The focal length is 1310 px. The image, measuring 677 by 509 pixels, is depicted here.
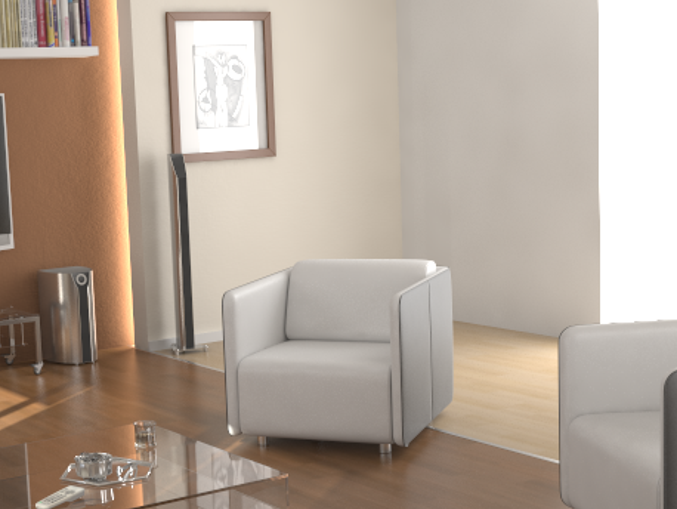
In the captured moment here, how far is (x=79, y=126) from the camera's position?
7.64 meters

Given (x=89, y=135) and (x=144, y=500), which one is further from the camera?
(x=89, y=135)

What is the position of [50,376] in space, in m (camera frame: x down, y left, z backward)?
(0.67, 1.57, -7.05)

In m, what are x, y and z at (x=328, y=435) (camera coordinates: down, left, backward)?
(0.73, 0.04, -5.30)

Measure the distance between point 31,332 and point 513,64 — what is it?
3246 millimetres

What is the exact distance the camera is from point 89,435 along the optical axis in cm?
450

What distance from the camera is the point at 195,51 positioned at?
25.6 feet

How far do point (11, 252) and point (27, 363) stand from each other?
651 mm

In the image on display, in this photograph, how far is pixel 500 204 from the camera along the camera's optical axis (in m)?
8.11

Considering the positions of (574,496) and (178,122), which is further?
(178,122)

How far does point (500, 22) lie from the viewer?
26.1ft

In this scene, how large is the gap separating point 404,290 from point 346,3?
3.64 m

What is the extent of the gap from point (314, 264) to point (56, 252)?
2.25m

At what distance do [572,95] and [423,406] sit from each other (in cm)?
275

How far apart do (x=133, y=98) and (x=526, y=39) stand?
231cm

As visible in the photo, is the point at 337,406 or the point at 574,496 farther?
the point at 337,406

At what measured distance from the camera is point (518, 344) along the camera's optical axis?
766cm

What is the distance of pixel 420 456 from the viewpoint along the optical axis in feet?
17.3

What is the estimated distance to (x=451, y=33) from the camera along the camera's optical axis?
327 inches

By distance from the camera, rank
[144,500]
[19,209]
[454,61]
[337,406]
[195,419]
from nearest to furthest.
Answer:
[144,500] < [337,406] < [195,419] < [19,209] < [454,61]

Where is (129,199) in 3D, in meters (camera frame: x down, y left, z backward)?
(-0.33, 1.25, -7.75)

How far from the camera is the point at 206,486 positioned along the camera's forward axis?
3.86 m

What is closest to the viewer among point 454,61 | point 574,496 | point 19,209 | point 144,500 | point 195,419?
point 144,500
